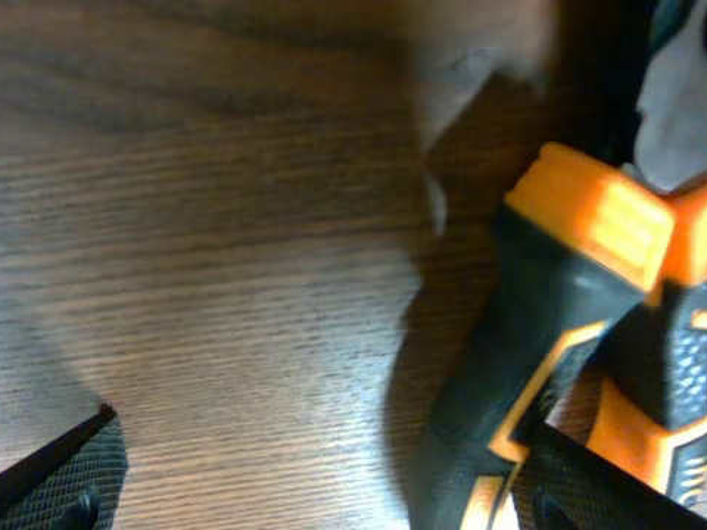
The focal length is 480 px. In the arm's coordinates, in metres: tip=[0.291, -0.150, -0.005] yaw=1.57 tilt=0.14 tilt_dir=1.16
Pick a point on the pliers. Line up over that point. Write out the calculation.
Pliers: pixel (639, 223)
Going straight down, the gripper lands at: (305, 417)
Gap right in the picture ≈ 0.041 m
Gap up in the picture ≈ 0.051 m
Picture right, in the arm's axes = (cos(yaw), sin(yaw)) = (cos(1.57), sin(1.57)) = (0.001, 1.000)
Picture up, in the arm's axes = (-sin(yaw), cos(yaw)) = (-1.000, 0.001)
Move = gap right × picture right + gap up × picture up = 0.041 × (0.001, 1.000) + 0.051 × (-1.000, 0.001) = (-0.051, 0.041) m
Target = tip + move = (0.291, -0.150) + (-0.051, 0.041) = (0.240, -0.109) m
Distance to move = √((-0.051)² + 0.041²) = 0.065 m
Lined up before the move (within 0.02 m)? 0.065 ≥ 0.02, so no
